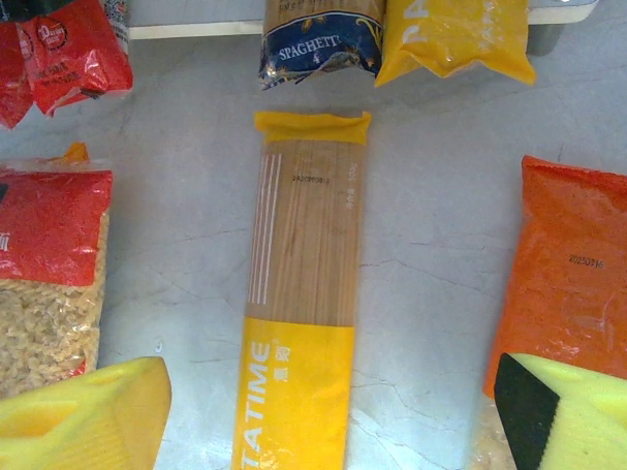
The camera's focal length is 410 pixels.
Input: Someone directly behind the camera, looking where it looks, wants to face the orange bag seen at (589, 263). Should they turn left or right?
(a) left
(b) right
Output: (b)
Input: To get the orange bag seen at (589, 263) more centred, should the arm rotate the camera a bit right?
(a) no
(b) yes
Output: (b)
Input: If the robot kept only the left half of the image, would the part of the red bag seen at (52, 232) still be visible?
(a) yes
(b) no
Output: (a)
